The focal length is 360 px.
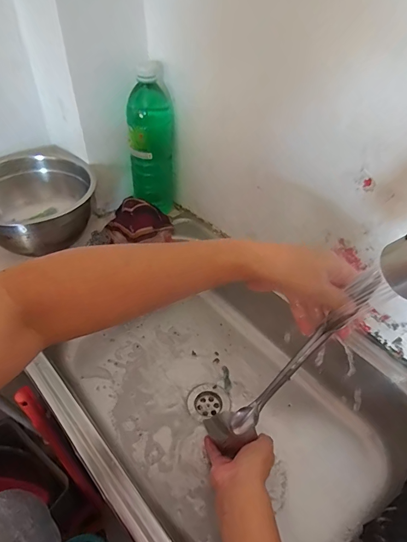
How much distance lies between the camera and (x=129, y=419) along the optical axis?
1.809 ft

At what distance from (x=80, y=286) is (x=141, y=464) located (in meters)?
0.343

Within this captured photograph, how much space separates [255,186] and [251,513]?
0.446 m

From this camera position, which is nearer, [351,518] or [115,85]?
[351,518]

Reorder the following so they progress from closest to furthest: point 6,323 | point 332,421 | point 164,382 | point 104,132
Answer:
point 6,323 → point 332,421 → point 164,382 → point 104,132

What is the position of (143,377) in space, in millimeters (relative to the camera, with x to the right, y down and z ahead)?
(-105, 184, 609)

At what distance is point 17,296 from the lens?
273mm

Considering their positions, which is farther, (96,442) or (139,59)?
(139,59)

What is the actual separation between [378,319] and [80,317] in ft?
1.328

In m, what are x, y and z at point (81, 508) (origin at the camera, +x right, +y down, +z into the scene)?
(-0.378, 0.738, 1.049)

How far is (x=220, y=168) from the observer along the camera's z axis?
0.629 m

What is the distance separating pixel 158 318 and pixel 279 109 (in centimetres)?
41.0

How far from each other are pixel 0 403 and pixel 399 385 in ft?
2.646

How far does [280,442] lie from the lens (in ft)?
1.765

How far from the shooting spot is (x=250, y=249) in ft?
1.094

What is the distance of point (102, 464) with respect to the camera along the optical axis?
40.6 centimetres

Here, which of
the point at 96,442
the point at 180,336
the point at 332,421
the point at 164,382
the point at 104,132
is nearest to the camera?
the point at 96,442

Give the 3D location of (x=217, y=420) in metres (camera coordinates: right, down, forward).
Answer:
(0.020, 0.206, 0.478)

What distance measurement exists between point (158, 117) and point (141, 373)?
44.3 centimetres

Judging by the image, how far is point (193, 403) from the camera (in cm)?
58.5

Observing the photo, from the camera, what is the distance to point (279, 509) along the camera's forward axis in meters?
0.464

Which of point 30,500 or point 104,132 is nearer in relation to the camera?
point 30,500

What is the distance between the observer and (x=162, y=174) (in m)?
0.696
